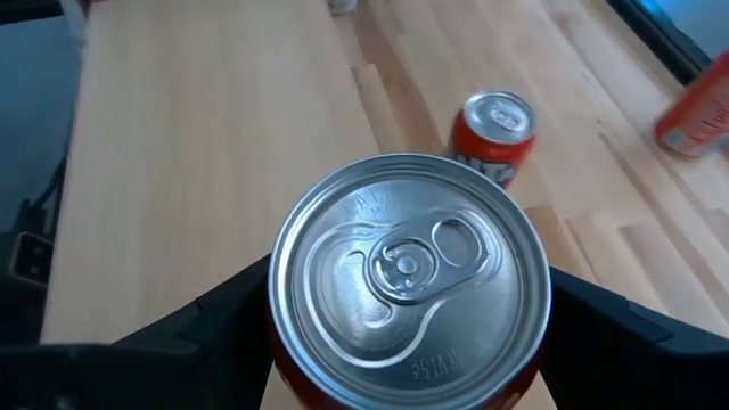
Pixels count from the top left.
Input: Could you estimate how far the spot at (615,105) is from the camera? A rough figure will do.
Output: 45 cm
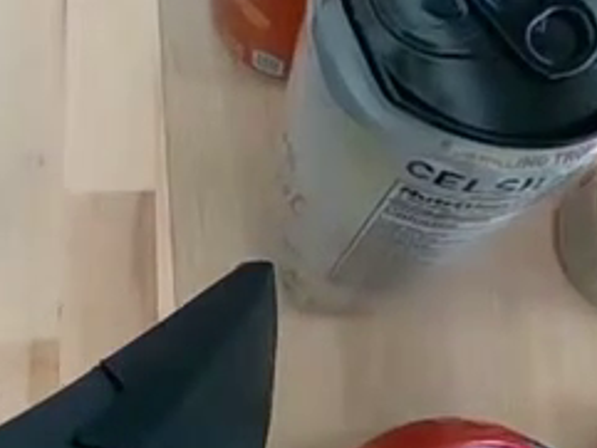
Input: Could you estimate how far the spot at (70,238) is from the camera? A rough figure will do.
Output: 40 cm
